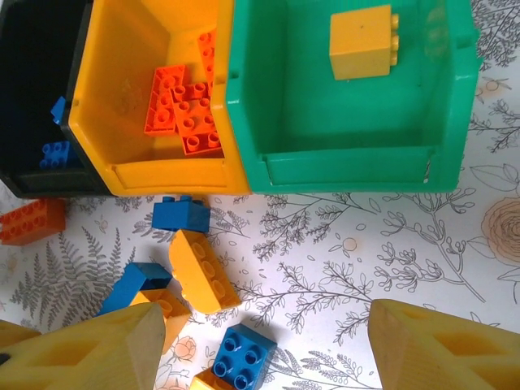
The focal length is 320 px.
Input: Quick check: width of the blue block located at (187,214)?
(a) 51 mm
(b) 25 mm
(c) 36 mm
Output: (b) 25 mm
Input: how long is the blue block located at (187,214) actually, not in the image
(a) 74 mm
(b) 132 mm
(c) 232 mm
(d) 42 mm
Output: (d) 42 mm
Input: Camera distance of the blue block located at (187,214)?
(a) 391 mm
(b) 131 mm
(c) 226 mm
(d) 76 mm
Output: (c) 226 mm
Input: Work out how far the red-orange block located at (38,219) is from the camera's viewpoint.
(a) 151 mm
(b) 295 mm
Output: (b) 295 mm
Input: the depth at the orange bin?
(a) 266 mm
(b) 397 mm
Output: (a) 266 mm
